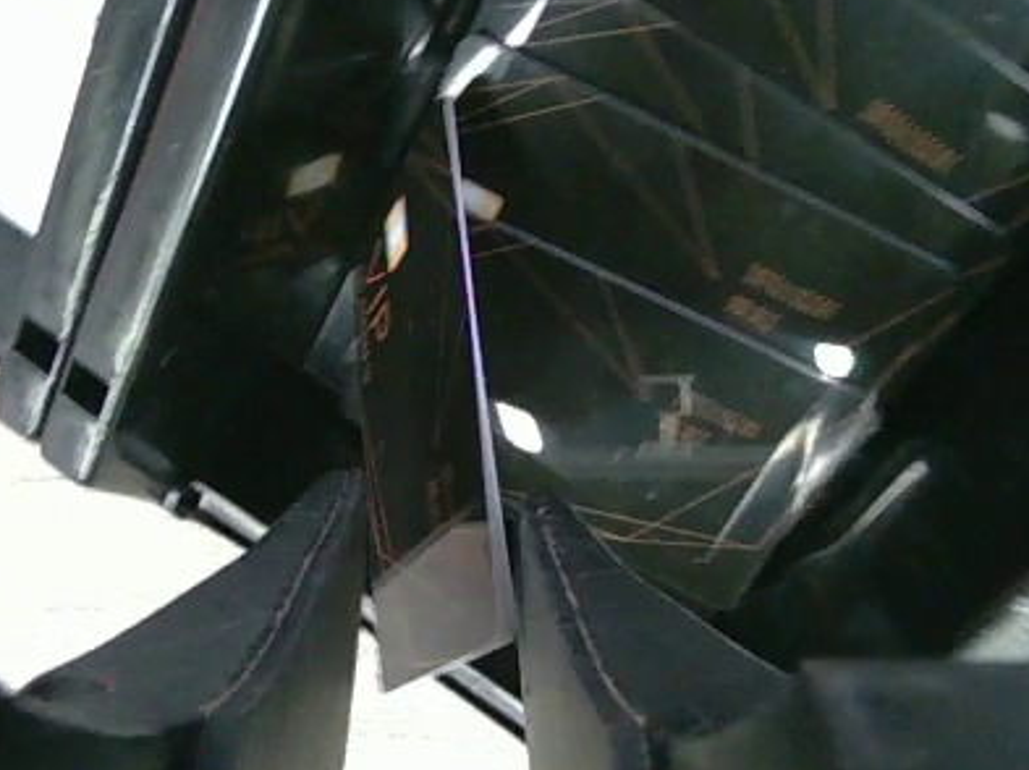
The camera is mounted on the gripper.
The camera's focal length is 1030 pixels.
<question>how long is the black packet @ [603, 187]</question>
<answer>0.085 m</answer>
<question>gripper aperture needed for the black packet @ [603, 187]?</question>
<answer>0.025 m</answer>
